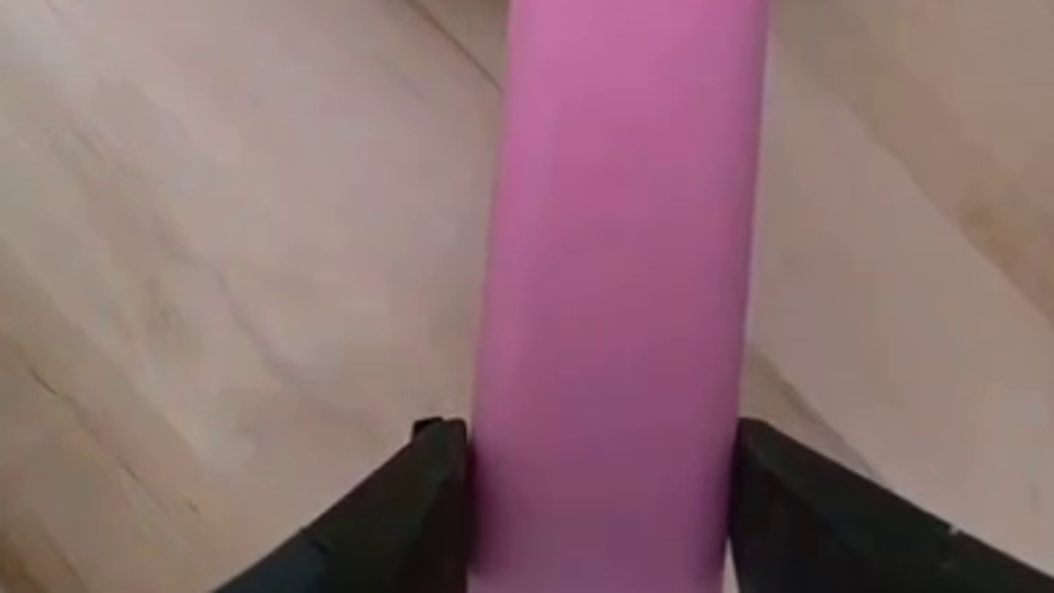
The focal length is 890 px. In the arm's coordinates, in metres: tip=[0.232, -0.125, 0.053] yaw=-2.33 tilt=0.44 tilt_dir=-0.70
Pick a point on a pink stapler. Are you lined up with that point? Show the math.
Pink stapler: at (616, 223)
Going straight down, the gripper lands at: (605, 468)
Gap right in the image: about 0.001 m
Gap up in the image: about 0.027 m
Image right, in the arm's axes = (cos(yaw), sin(yaw)) = (cos(-2.33), sin(-2.33)) = (-0.688, -0.725)
Image up, in the arm's axes = (-sin(yaw), cos(yaw)) = (0.725, -0.688)
Move = gap right * image right + gap up * image up = 0.001 * (-0.688, -0.725) + 0.027 * (0.725, -0.688) = (0.019, -0.019) m
Target = tip + move = (0.232, -0.125) + (0.019, -0.019) = (0.251, -0.144) m
Distance to move = sqrt(0.019^2 + (-0.019)^2) = 0.027 m
Lined up (within 0.02 m)? 0.027 >= 0.02, so no
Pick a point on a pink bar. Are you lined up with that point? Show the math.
Pink bar: at (616, 281)
Going straight down, the gripper lands at: (605, 468)
Gap right in the image: about 0.001 m
Gap up in the image: about 0.021 m
Image right, in the arm's axes = (cos(yaw), sin(yaw)) = (cos(-2.33), sin(-2.33)) = (-0.688, -0.725)
Image up, in the arm's axes = (-sin(yaw), cos(yaw)) = (0.725, -0.688)
Move = gap right * image right + gap up * image up = 0.001 * (-0.688, -0.725) + 0.021 * (0.725, -0.688) = (0.015, -0.015) m
Target = tip + move = (0.232, -0.125) + (0.015, -0.015) = (0.247, -0.140) m
Distance to move = sqrt(0.015^2 + (-0.015)^2) = 0.021 m
Lined up (within 0.02 m)? 0.021 >= 0.02, so no
